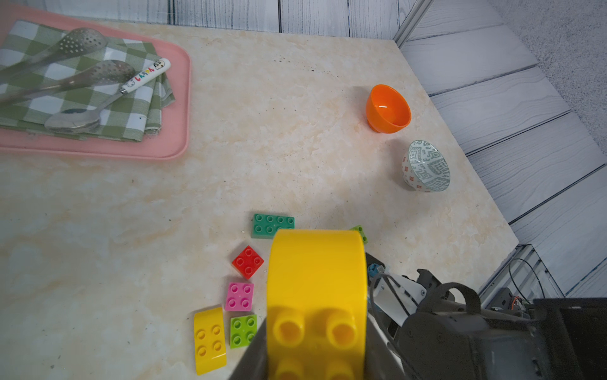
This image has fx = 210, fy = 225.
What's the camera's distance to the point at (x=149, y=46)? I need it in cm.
33.8 cm
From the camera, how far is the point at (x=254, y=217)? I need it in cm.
30.9 cm
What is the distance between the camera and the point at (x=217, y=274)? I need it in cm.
28.4 cm
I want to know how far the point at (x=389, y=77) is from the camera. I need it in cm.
60.4 cm
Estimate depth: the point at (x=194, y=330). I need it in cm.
24.4 cm
